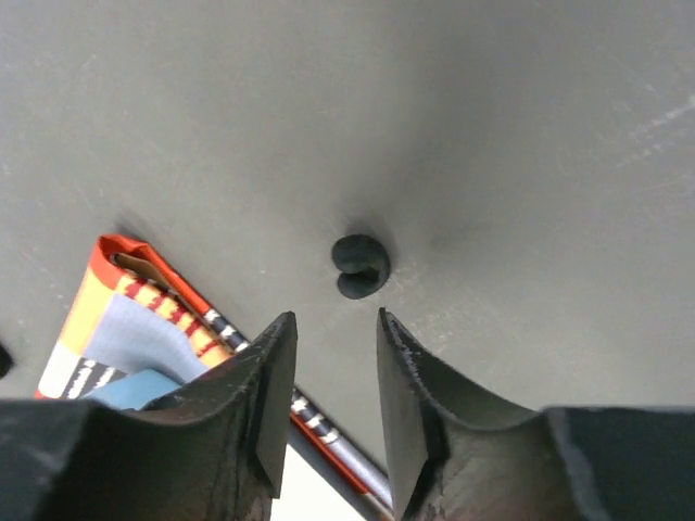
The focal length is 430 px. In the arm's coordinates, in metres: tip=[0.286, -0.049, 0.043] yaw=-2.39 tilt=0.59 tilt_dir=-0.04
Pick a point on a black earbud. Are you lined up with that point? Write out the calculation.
Black earbud: at (361, 255)
Going straight down, the gripper lands at: (365, 287)
Error right in the picture ~ -0.003 m
Error up in the picture ~ 0.015 m
Picture right, in the arm's axes = (cos(yaw), sin(yaw)) = (cos(-2.39), sin(-2.39)) = (-0.731, -0.683)
Picture up, in the arm's axes = (-sin(yaw), cos(yaw)) = (0.683, -0.731)
Move = error right * picture right + error up * picture up = -0.003 * (-0.731, -0.683) + 0.015 * (0.683, -0.731) = (0.012, -0.009) m
Target = tip + move = (0.286, -0.049) + (0.012, -0.009) = (0.298, -0.058) m
Distance to move = sqrt(0.012**2 + (-0.009)**2) = 0.015 m
Lined up (within 0.02 m)? 0.015 < 0.02, so yes
